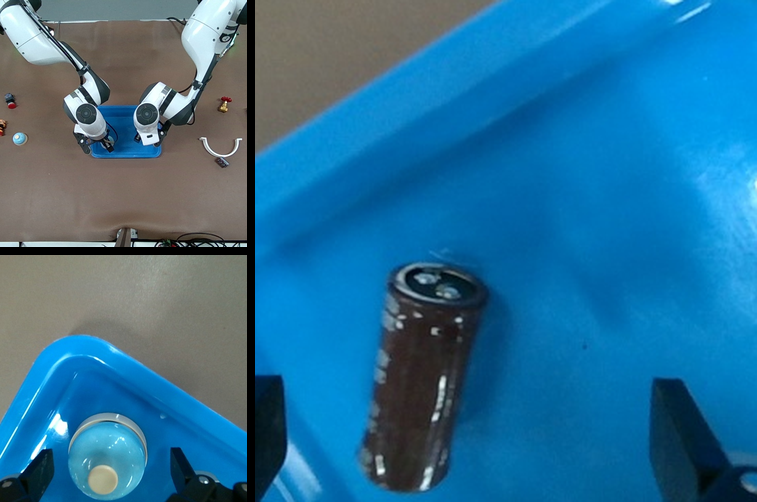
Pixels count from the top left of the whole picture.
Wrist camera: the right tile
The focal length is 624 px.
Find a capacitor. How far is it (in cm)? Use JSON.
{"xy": [421, 379], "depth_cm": 17.5}
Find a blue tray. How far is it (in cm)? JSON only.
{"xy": [519, 56], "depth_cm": 14.6}
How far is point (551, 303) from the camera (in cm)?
18.9
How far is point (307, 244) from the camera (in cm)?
20.0
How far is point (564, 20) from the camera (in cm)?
14.1
